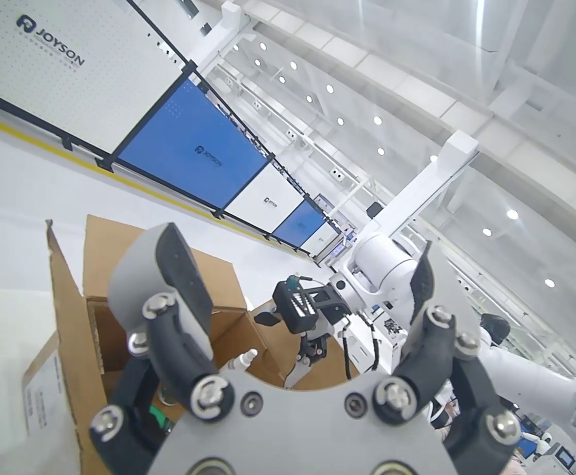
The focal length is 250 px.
Pixel (192, 373) has a depth from the camera of 7 centimeters.
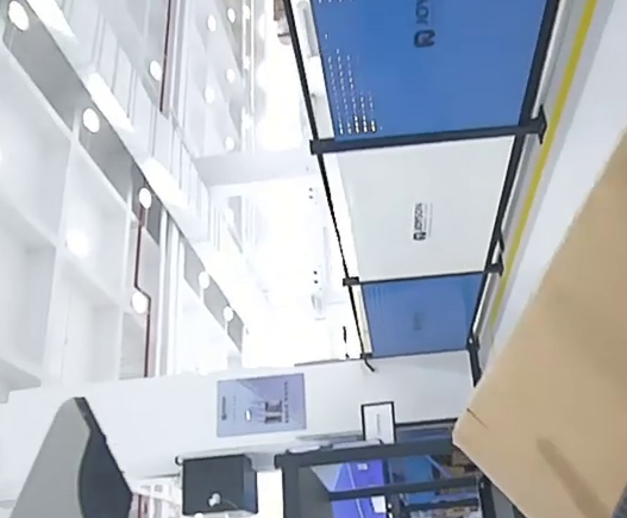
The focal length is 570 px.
Pixel (219, 389) has a depth from the camera of 376 centimeters.
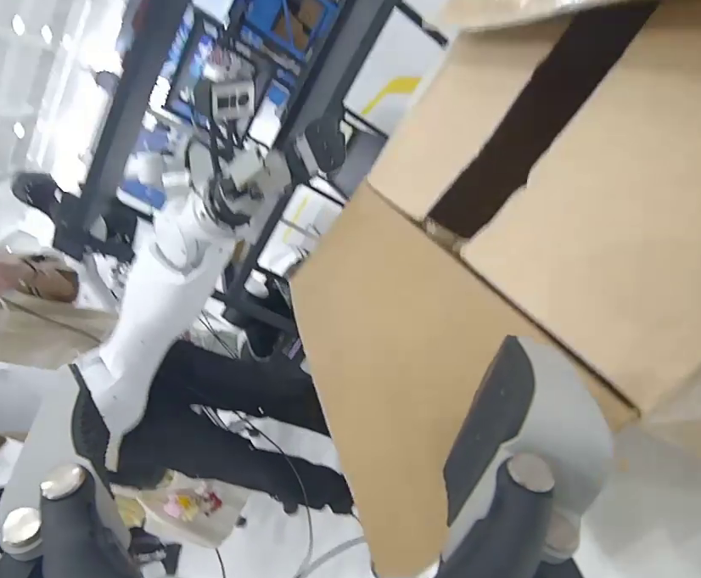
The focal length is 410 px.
Pixel (367, 420) has a depth from the camera of 22 centimeters.
